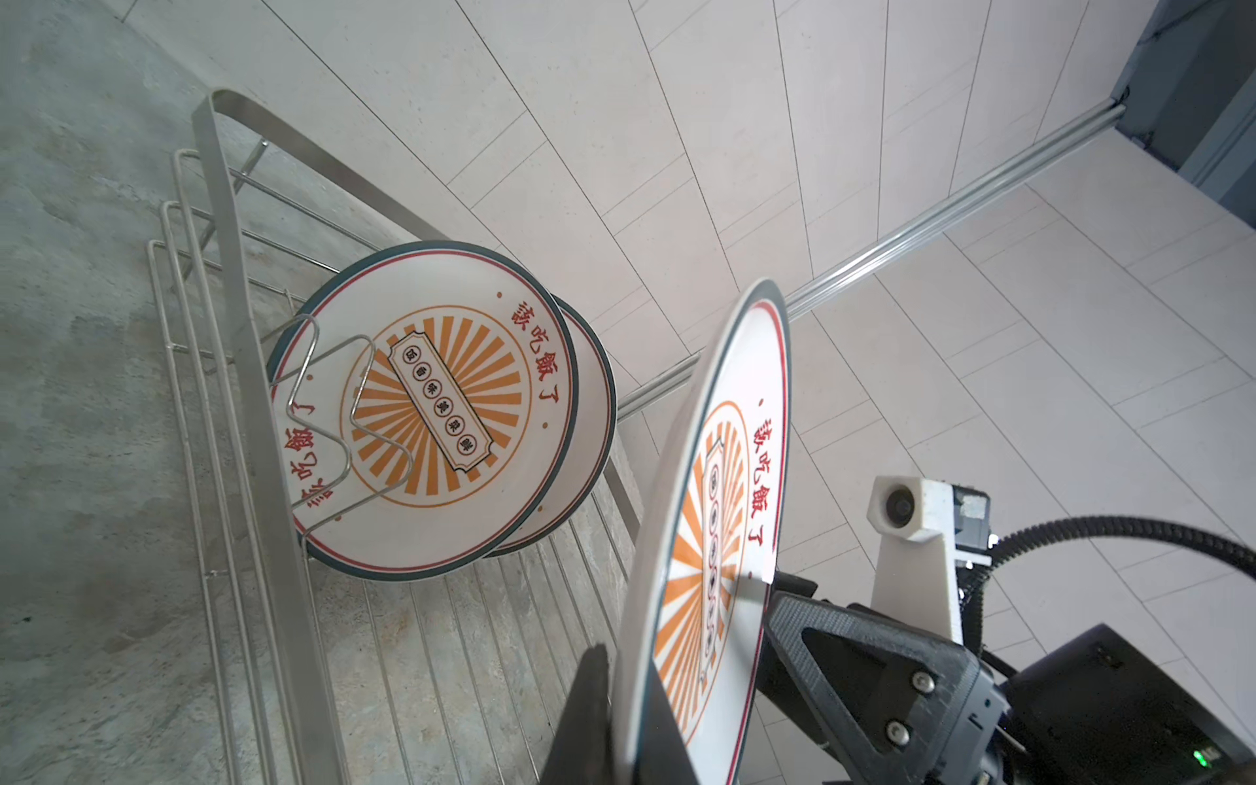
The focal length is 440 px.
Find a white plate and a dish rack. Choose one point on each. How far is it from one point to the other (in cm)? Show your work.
White plate: pixel (442, 298), depth ~ 26.1 cm
Dish rack: pixel (377, 682), depth ~ 25.2 cm
Gap across the image ~ 21.1 cm
Depth gap = 26.1 - 25.2 = 0.9 cm
Straight-line distance = sqrt(gap across the image**2 + depth gap**2) = sqrt(21.1**2 + 0.9**2) = 21.1 cm
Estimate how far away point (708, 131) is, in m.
0.551
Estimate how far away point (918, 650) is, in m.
0.175
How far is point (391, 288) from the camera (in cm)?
25.7
